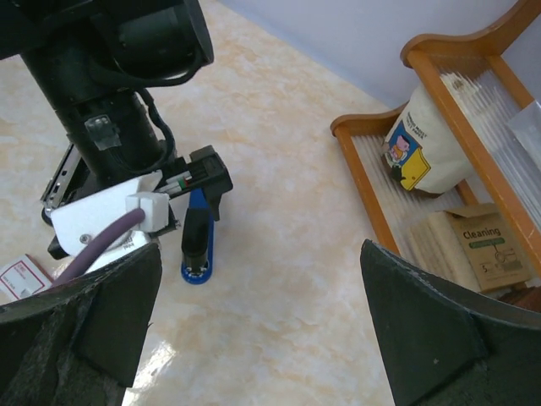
### Distance of the spot at pixel (74,235) from the lens? Use centimeters.
approximately 18.2 centimetres

### Give me the direct distance from the spot at pixel (374,20) to the spot at pixel (130,342). Use centimeters.
approximately 57.9 centimetres

### Give me the range from the camera to the spot at pixel (374,20). Use centimeters.
approximately 52.6 centimetres

### I'd like to know the distance between the spot at pixel (230,150) and the spot at pixel (292,57). Use centimeters.
approximately 25.1 centimetres

